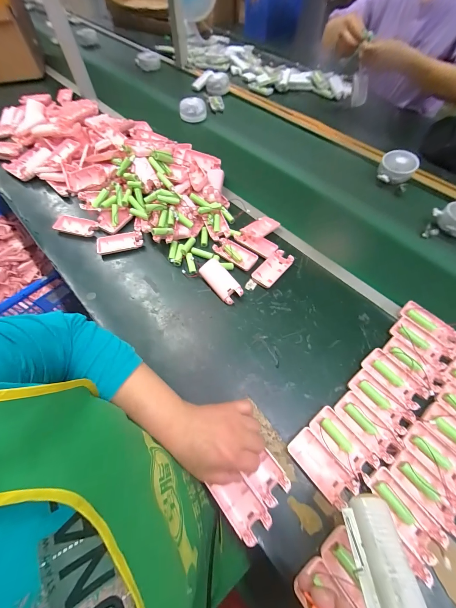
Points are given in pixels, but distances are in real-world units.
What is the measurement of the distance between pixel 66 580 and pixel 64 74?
5.568 feet

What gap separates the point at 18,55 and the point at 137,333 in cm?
126.4

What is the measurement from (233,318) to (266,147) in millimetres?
649

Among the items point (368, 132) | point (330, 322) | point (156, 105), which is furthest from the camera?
point (156, 105)

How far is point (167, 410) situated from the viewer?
1.007 feet

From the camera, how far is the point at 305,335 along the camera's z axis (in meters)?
0.438

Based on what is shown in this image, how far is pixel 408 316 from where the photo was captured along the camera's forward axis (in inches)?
17.49

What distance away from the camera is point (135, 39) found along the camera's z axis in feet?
4.267

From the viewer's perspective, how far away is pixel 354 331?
443 millimetres

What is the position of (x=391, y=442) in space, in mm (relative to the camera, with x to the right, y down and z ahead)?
(234, 199, 346)

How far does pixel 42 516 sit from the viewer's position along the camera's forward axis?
169mm

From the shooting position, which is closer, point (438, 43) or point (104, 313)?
point (104, 313)

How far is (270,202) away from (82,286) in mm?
510

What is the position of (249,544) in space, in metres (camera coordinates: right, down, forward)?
(0.025, 0.290, 0.292)

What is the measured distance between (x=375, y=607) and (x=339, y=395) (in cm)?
21.9

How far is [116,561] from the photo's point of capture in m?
0.174

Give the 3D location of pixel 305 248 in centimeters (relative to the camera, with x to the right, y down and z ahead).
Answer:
(17.3, -12.2, 53.7)

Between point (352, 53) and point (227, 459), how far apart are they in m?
1.142

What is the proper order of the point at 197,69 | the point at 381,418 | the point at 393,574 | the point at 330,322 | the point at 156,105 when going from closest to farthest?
the point at 393,574
the point at 381,418
the point at 330,322
the point at 156,105
the point at 197,69

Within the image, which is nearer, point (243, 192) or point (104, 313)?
point (104, 313)

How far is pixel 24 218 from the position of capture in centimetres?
58.3

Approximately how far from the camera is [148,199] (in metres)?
0.564

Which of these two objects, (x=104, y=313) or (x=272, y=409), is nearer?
(x=272, y=409)
